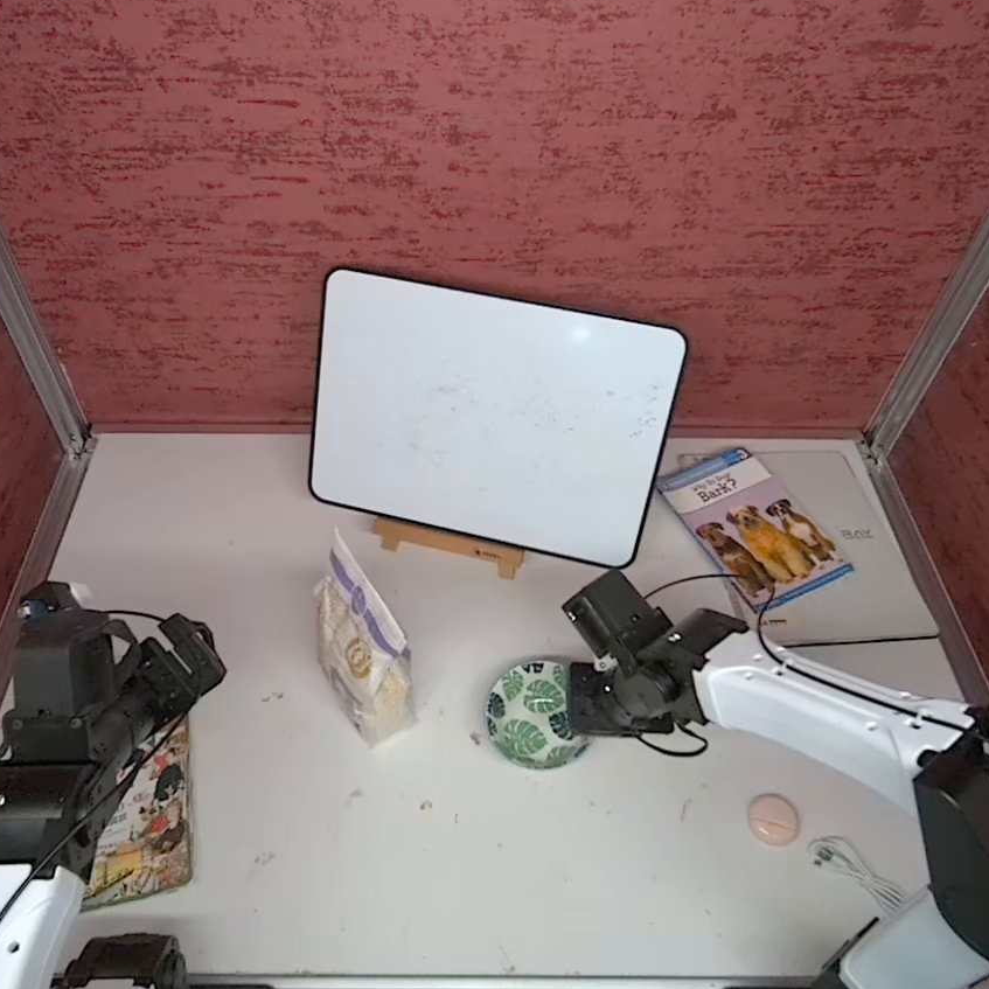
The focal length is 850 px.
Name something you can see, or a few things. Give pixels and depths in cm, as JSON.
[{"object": "white board black frame", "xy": [542, 427], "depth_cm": 98.3}, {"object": "white coiled usb cable", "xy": [827, 850], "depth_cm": 84.9}, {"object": "wooden easel stand", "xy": [507, 559], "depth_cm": 104.2}, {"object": "pink round puff case", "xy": [775, 819], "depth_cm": 87.1}]
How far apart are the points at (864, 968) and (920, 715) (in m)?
0.252
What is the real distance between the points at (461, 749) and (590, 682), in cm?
18.8
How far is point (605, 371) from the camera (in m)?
0.919
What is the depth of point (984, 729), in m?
0.490
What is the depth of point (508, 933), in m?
0.815
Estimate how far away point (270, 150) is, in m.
0.940
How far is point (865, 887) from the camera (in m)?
0.833
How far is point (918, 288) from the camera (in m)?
1.089
